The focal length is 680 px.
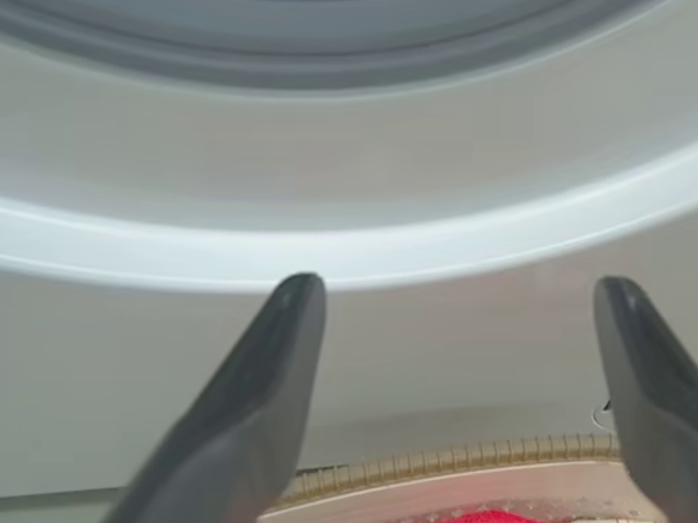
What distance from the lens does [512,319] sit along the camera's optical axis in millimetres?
263

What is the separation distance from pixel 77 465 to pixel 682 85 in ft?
1.10

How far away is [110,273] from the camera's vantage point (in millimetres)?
235

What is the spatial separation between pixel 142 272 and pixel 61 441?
0.499ft

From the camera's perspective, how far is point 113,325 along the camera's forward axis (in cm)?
25.8

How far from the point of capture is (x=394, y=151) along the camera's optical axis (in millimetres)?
215

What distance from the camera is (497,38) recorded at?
18.0 centimetres

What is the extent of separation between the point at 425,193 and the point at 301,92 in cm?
5.6

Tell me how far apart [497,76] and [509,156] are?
33 mm

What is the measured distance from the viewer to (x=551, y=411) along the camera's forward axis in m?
0.34

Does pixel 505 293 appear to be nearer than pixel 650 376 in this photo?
No

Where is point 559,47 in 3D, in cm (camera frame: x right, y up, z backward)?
(6.0, 6.1, -18.3)

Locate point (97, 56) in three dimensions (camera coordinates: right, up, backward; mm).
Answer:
(-64, 54, -187)

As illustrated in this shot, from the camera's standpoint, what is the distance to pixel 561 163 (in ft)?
0.71

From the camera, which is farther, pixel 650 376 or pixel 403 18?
pixel 403 18

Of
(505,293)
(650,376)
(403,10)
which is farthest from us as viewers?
(505,293)

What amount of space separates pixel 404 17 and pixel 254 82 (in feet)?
0.15

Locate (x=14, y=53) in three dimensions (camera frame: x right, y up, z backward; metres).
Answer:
(-0.085, 0.054, -0.188)

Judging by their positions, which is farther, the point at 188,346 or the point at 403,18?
the point at 188,346

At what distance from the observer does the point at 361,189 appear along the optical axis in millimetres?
227

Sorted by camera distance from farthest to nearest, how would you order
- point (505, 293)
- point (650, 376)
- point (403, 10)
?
point (505, 293) → point (403, 10) → point (650, 376)

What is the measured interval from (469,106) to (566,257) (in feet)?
0.22

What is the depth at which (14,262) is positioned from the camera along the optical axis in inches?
9.09
